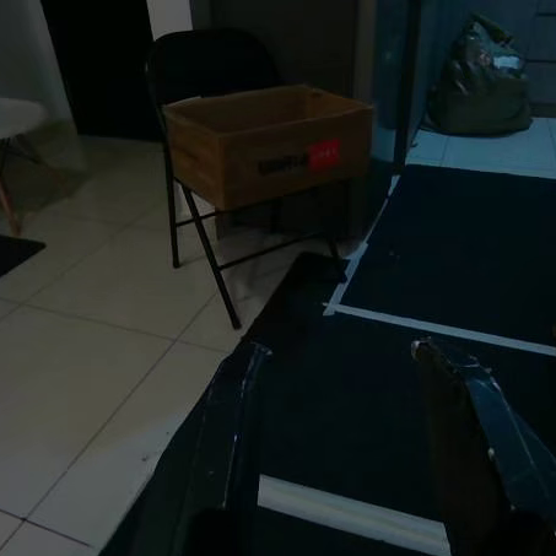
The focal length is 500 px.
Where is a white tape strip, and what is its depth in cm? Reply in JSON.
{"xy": [351, 516], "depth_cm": 95.0}
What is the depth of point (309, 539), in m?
0.918
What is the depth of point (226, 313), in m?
1.515
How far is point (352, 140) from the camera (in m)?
1.283
